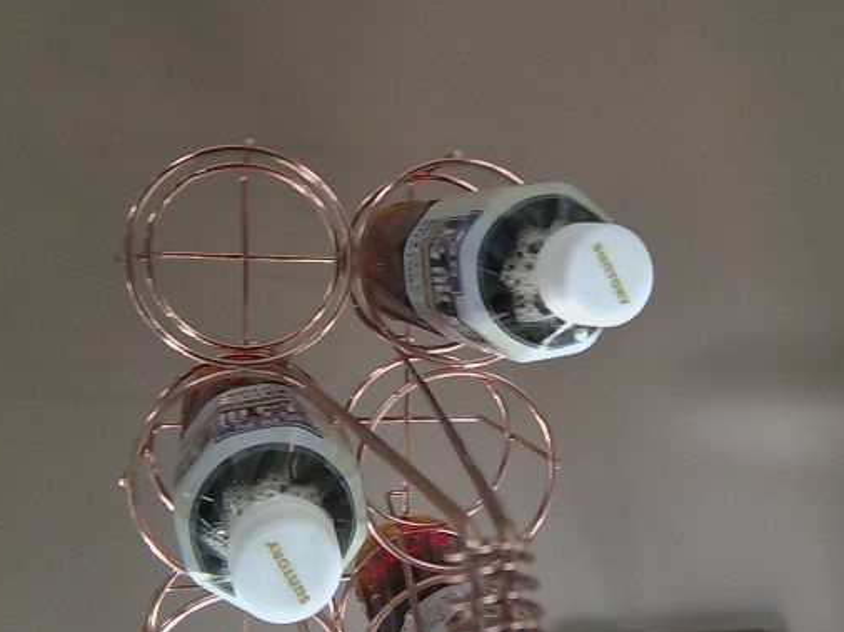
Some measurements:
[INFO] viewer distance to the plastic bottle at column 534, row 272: 0.245 m
